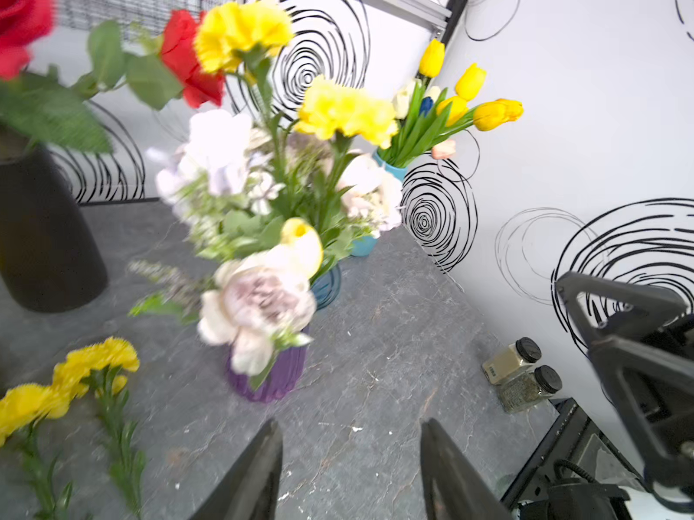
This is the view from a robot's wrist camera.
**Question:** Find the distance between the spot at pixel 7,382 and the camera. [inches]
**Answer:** 13.1 in.

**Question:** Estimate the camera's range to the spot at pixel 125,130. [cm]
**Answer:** 51.6 cm.

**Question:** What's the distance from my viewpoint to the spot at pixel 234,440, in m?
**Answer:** 0.372 m.

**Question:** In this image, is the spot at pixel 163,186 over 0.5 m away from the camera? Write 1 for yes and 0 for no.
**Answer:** 0

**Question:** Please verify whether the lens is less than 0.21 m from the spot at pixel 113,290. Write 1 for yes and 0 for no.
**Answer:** 0

